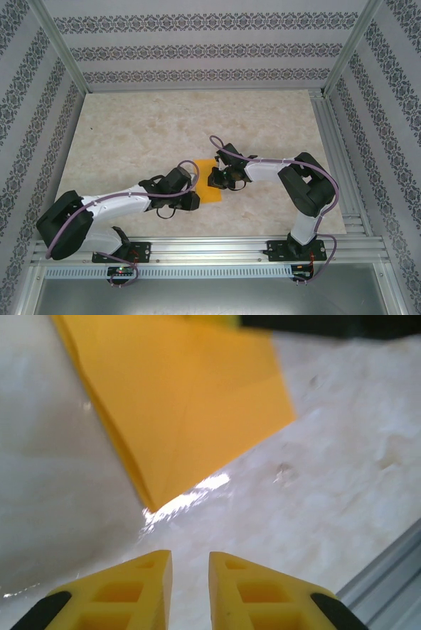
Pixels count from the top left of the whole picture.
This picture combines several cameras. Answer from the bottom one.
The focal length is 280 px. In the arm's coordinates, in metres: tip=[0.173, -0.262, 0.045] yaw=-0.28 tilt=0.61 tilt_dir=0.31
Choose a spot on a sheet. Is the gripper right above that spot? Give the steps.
Sheet: pixel (186, 396)
Going straight down, the gripper lands at: (149, 528)
Error right in the picture ≈ 0.018 m
Error up in the picture ≈ 0.059 m
Picture right, in the arm's axes = (cos(yaw), sin(yaw)) = (cos(-0.28), sin(-0.28)) = (0.961, -0.276)
Picture up, in the arm's axes = (-sin(yaw), cos(yaw)) = (0.276, 0.961)
Move = error right * picture right + error up * picture up = 0.018 * (0.961, -0.276) + 0.059 * (0.276, 0.961) = (0.034, 0.052) m
New position = tip + move = (0.173, -0.262) + (0.034, 0.052) = (0.207, -0.210) m
Length of the move = sqrt(0.034^2 + 0.052^2) = 0.062 m
Lined up (within 0.02 m)? 0.062 >= 0.02, so no
